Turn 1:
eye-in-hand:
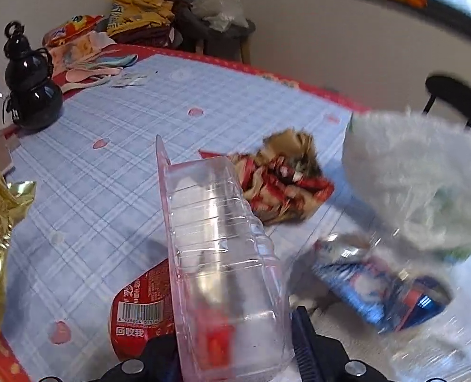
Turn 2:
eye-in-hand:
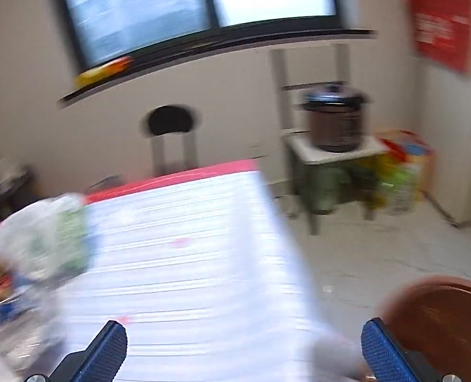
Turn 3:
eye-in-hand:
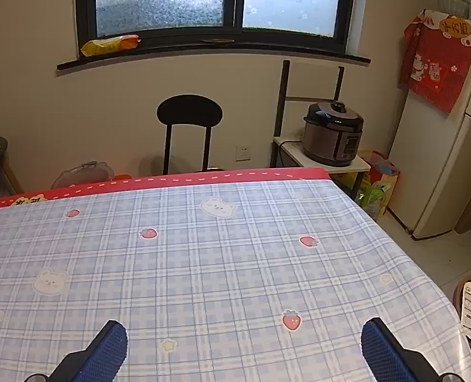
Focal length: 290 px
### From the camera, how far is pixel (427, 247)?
151.4 centimetres.

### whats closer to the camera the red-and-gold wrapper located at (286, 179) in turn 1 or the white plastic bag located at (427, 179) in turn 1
The white plastic bag.

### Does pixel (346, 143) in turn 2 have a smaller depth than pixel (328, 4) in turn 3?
Yes.

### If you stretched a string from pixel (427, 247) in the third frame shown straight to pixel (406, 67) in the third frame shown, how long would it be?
112.1 centimetres.

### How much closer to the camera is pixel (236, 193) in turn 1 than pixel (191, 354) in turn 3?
15.8 centimetres.

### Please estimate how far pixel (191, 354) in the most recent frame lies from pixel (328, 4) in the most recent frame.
176.5 centimetres.

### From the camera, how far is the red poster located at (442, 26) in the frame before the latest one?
93.5 centimetres.

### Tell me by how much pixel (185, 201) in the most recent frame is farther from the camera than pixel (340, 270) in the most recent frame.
13.2 centimetres.

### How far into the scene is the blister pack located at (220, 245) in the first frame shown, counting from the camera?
12.0 centimetres.

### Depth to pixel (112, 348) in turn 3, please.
8.9 centimetres.

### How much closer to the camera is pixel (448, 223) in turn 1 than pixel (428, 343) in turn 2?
11.8 centimetres.

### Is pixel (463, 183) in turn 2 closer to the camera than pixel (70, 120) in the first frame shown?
No.

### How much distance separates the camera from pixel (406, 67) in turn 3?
143.1 centimetres.

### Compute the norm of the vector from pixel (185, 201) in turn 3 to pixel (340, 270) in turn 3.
30.9 centimetres.

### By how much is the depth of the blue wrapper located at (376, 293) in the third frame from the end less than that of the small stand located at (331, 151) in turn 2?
99.8 centimetres.

